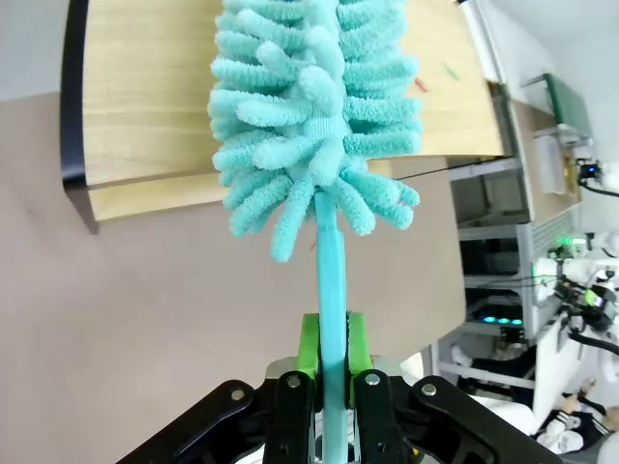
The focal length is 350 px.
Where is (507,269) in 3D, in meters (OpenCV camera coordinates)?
(1.323, 0.136, 2.175)

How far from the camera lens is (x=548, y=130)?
1498 millimetres

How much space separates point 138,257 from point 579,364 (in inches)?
124.16

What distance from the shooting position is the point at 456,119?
270 millimetres

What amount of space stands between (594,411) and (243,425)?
8.710 feet

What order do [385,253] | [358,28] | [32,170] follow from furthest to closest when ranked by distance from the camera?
[385,253]
[32,170]
[358,28]

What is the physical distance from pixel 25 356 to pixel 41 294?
0.302 feet

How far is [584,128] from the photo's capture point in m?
1.697

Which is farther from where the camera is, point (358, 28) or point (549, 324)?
point (549, 324)

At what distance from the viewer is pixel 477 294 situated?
221.5 cm

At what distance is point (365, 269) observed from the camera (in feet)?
2.204

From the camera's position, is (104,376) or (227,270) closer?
(104,376)

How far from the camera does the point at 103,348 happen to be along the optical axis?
1.347ft

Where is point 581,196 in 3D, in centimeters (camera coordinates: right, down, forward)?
(216.1, -43.1, 225.0)

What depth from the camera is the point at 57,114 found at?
366 millimetres

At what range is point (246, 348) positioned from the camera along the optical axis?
1.756ft

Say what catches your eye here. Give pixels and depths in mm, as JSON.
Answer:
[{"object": "teal chenille duster", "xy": [314, 127], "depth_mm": 103}]

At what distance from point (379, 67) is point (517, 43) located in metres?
2.299
